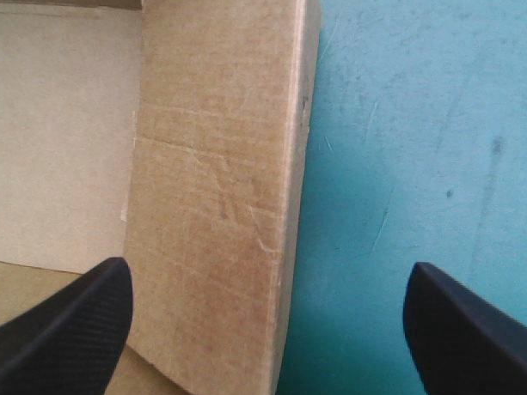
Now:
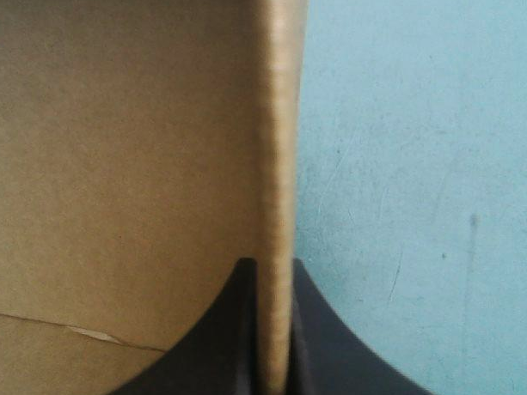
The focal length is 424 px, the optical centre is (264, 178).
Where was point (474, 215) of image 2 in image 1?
[498, 138]
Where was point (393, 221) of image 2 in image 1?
[383, 149]
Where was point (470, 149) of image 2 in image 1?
[505, 40]
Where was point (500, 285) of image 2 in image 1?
[525, 231]
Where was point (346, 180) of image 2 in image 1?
[323, 94]
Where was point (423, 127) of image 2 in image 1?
[437, 9]
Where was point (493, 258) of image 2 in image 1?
[518, 196]
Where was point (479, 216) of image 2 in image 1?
[506, 139]
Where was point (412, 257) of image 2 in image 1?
[405, 194]
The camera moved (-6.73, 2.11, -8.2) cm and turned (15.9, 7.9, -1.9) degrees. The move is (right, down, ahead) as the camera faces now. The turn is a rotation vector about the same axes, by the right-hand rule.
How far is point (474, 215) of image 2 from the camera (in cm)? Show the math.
In image 1: (498, 138)
Lens distortion: small
Corrected for the turn = (498, 138) rotated by (-15.9, -7.9, 1.9) degrees = (428, 262)
Shift in y = 262 - 215 = 47 px
Pixels from centre = 262 - 178 = 84 px
Depth = (focal length · move down - pixels from centre · move ahead) / shift = (424 · 2.11 - 84 · (-8.2)) / 47 = (894.64 - (-688.8)) / 47 = 1583.44 / 47 = 33.7 cm
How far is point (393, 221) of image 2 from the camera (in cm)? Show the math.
In image 1: (383, 149)
Lens distortion: small
Corrected for the turn = (383, 149) rotated by (-15.9, -7.9, 1.9) degrees = (322, 270)
Shift in x = 322 - 393 = -71 px
Pixels from centre = 322 - 264 = 58 px
Depth = (focal length · move right - pixels from centre · move ahead) / shift = (424 · (-6.73) - 58 · (-8.2)) / (-71) = (-2853.52 - (-475.6)) / (-71) = -2377.92 / (-71) = 33.5 cm
